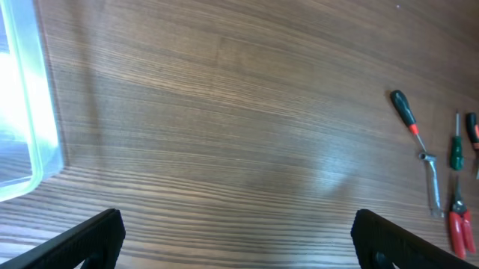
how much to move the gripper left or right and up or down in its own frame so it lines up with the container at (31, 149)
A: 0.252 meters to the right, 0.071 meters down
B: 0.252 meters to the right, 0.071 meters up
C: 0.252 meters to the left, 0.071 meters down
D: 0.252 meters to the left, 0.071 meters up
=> C
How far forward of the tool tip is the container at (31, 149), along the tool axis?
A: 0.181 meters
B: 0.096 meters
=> A
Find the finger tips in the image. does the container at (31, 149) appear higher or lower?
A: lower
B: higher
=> B
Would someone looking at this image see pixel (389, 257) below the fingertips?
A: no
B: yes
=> B
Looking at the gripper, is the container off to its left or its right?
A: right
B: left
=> B
